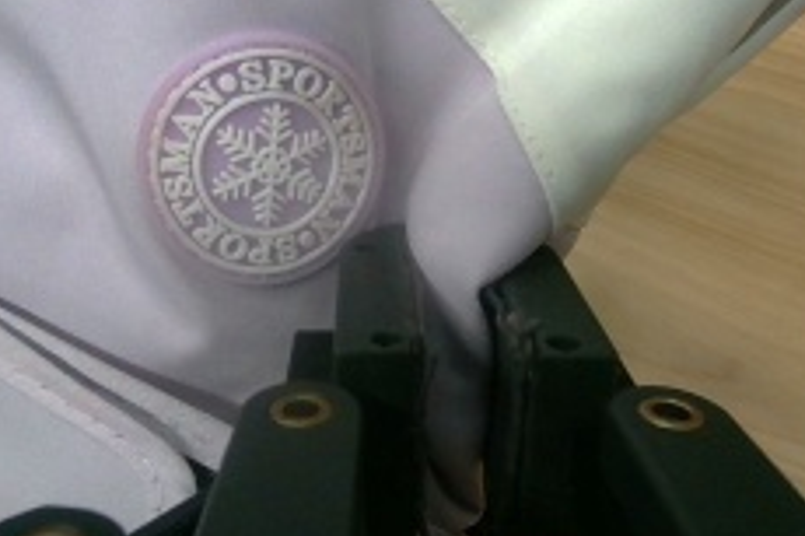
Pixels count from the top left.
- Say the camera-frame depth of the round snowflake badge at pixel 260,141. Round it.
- approx. 10 centimeters
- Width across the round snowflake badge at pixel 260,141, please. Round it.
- approx. 3 centimeters
